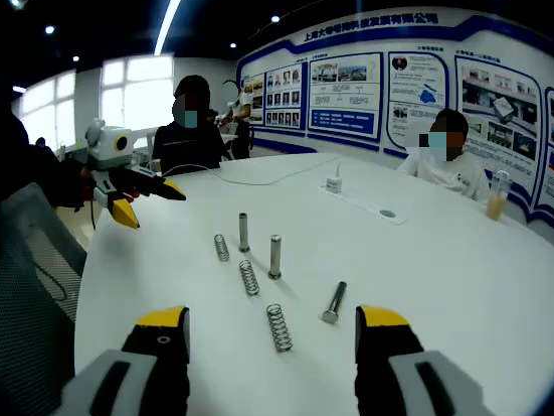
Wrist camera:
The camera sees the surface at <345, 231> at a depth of 0.4 m.
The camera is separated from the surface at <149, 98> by 3.4 m.
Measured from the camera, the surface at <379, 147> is 2.1 m away.
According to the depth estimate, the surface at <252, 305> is 0.2 m from the camera.
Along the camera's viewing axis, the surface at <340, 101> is 2.3 m out.
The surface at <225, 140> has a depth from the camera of 2.2 m.
